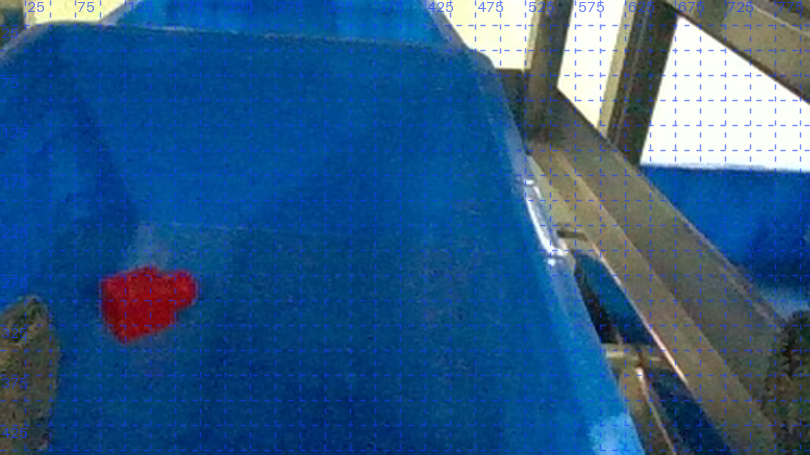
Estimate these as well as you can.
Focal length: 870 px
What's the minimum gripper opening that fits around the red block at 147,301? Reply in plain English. Around 44 mm, I'd say.
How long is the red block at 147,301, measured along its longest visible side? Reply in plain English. Around 66 mm long.
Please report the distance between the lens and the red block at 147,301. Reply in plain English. 562 mm or so.
